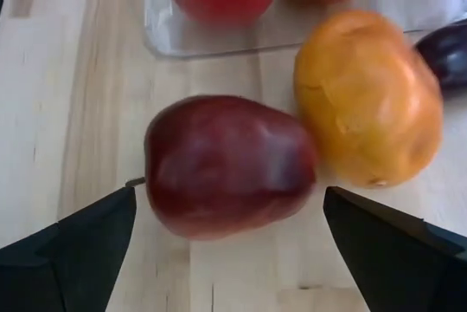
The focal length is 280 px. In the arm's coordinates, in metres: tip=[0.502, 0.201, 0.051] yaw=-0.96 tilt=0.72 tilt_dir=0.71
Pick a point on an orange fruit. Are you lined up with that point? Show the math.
Orange fruit: at (368, 95)
Spot straight below the gripper: (237, 201)
Error right in the picture ≈ 0.053 m
Error up in the picture ≈ 0.040 m
Picture right, in the arm's axes = (cos(yaw), sin(yaw)) = (cos(-0.96), sin(-0.96)) = (0.574, -0.819)
Picture up, in the arm's axes = (-sin(yaw), cos(yaw)) = (0.819, 0.574)
Move = error right * picture right + error up * picture up = 0.053 * (0.574, -0.819) + 0.040 * (0.819, 0.574) = (0.063, -0.020) m
Goal = tip + move = (0.502, 0.201) + (0.063, -0.020) = (0.565, 0.181) m
Distance to move = sqrt(0.063^2 + (-0.020)^2) = 0.066 m
Lined up (within 0.02 m)? 0.066 >= 0.02, so no
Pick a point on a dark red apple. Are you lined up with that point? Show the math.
Dark red apple: at (229, 165)
Spot straight below the gripper: (237, 201)
Error right in the picture ≈ -0.002 m
Error up in the picture ≈ 0.011 m
Picture right, in the arm's axes = (cos(yaw), sin(yaw)) = (cos(-0.96), sin(-0.96)) = (0.574, -0.819)
Picture up, in the arm's axes = (-sin(yaw), cos(yaw)) = (0.819, 0.574)
Move = error right * picture right + error up * picture up = -0.002 * (0.574, -0.819) + 0.011 * (0.819, 0.574) = (0.008, 0.008) m
Goal = tip + move = (0.502, 0.201) + (0.008, 0.008) = (0.510, 0.209) m
Distance to move = sqrt(0.008^2 + 0.008^2) = 0.011 m
Lined up (within 0.02 m)? 0.011 < 0.02, so yes
